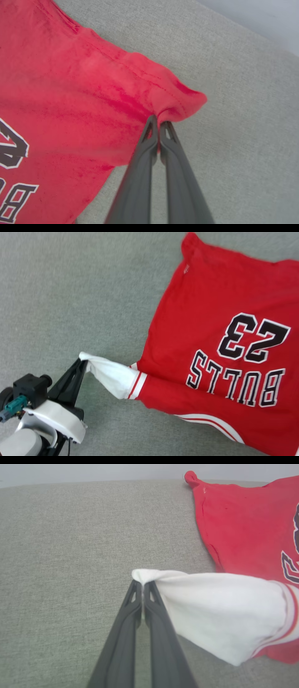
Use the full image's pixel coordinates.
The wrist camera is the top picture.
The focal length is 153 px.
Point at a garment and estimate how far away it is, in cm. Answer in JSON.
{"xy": [35, 78], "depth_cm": 17.7}
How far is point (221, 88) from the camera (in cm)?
21.9
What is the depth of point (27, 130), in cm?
17.9
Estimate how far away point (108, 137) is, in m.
0.187
